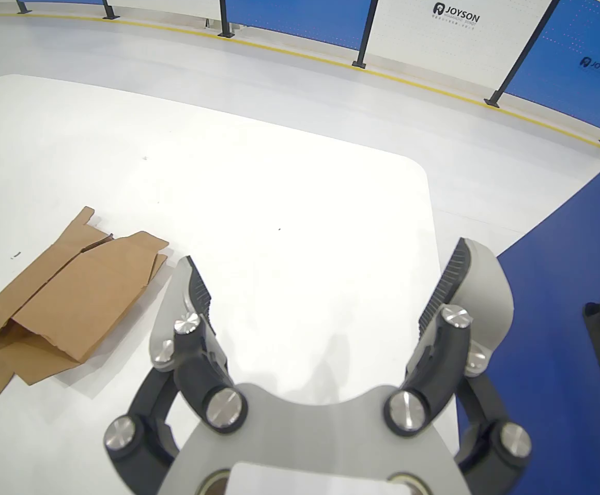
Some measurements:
Q: How far back from the lens is pixel x=126, y=145 (centimeters)? A rough figure will do.
A: I'd say 42cm.
Q: Looking at this photo, what's the depth of pixel x=301, y=335 (centimeters)? A rough figure will do.
A: Roughly 27cm.
Q: From where the camera is, is pixel x=457, y=303 the more distant one compared to pixel x=87, y=46? (Y/N)
A: N
Q: What is the Euclidean distance between pixel x=457, y=303 and pixel x=126, y=145 (centimeters)? A rough figure will do.
A: Somewhere around 52cm.
